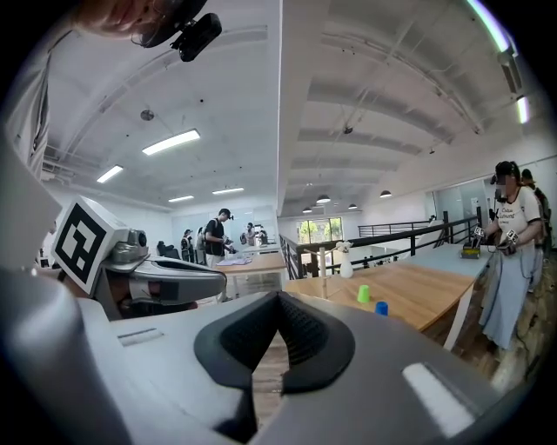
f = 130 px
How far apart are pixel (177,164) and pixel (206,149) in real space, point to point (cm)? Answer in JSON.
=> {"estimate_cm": 135}
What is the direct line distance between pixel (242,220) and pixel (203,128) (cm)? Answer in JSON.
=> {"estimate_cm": 398}
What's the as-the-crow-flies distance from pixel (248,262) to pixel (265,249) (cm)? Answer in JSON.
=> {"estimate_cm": 148}
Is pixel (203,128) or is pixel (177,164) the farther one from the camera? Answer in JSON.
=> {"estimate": "pixel (177,164)"}
